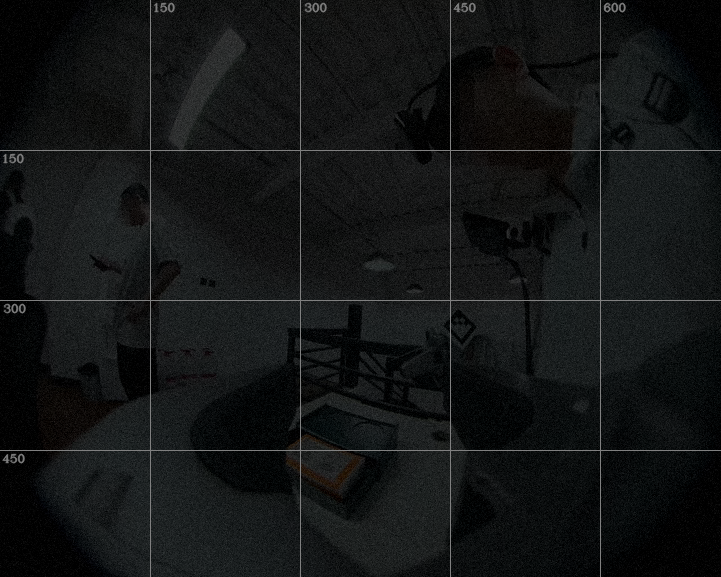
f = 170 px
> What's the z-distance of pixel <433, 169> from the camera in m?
1.48
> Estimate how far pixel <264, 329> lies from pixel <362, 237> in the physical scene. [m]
2.46
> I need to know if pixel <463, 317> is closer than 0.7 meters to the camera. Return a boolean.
true
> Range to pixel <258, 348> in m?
2.39
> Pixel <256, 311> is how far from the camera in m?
2.40
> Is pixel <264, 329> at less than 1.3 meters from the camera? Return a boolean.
false
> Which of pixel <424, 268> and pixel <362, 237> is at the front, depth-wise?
pixel <362, 237>
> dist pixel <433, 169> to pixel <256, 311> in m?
3.02
